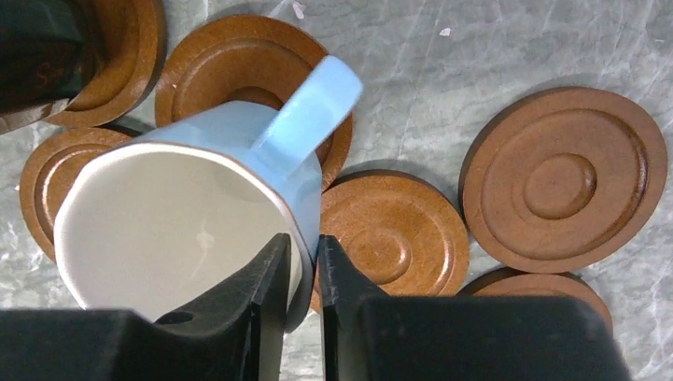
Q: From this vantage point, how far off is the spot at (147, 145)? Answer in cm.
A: Roughly 11.9 cm
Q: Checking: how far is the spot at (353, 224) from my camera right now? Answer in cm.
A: Roughly 24.4 cm
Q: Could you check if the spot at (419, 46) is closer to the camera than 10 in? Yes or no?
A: Yes
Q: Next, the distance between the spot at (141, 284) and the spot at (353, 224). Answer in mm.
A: Roughly 125 mm
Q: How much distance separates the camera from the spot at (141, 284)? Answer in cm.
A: Roughly 15.3 cm
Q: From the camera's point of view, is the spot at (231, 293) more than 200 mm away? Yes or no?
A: No
